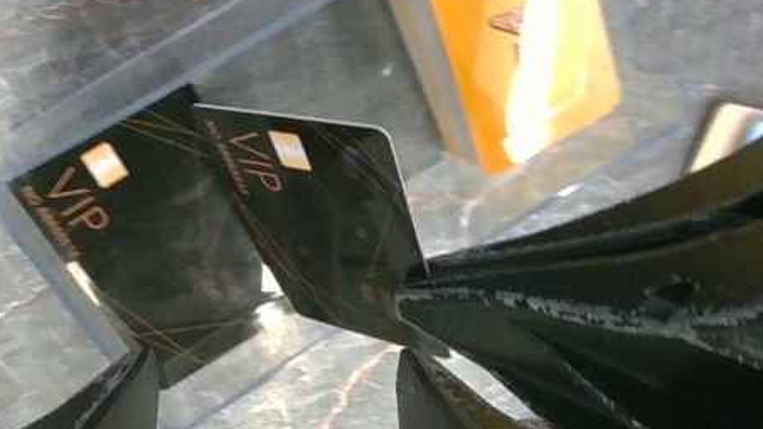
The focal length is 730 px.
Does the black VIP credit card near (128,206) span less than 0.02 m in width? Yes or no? No
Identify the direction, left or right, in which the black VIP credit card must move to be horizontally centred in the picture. Right
